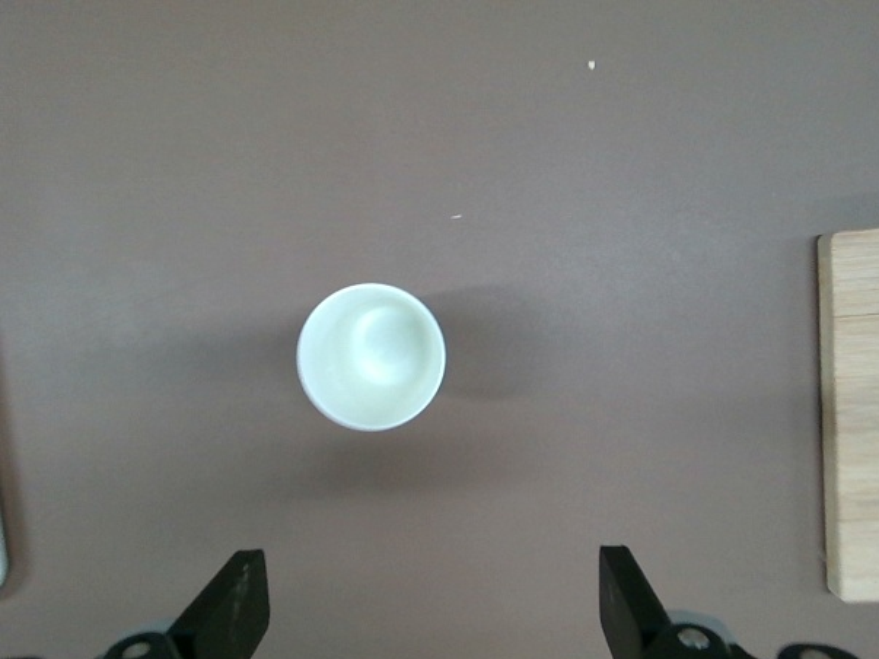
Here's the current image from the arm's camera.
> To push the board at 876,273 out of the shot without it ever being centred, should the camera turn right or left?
Left
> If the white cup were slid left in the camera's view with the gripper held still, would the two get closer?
No
